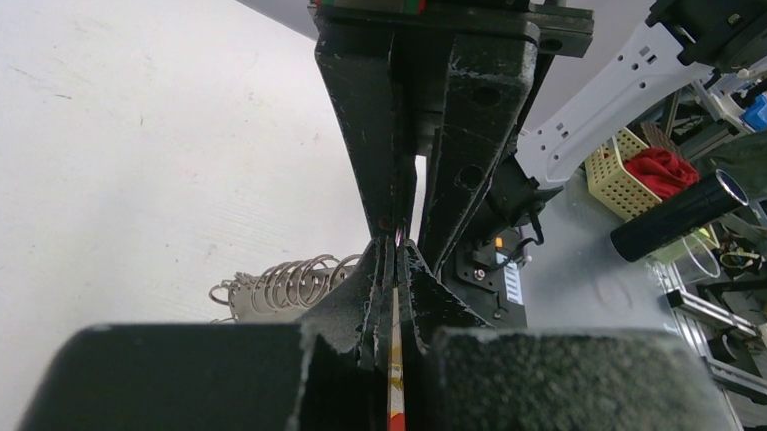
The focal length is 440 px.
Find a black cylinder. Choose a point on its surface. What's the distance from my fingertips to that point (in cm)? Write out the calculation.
Where the fingertips would meet: pixel (395, 247), depth ≈ 14.9 cm
Black cylinder: pixel (714, 196), depth ≈ 69.8 cm
Ahead = object depth - fingertip depth = 69.8 - 14.9 = 54.9 cm
Right of the fingertips ≈ 51.1 cm
Down from the fingertips ≈ -1.3 cm
Straight-line distance = sqrt(ahead^2 + right^2 + down^2) = sqrt(54.9^2 + 51.1^2 + (-1.3)^2) = 75.0 cm
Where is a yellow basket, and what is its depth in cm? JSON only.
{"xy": [617, 188], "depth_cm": 85.1}
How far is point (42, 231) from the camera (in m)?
0.343
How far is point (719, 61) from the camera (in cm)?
36.3
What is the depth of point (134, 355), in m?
0.033
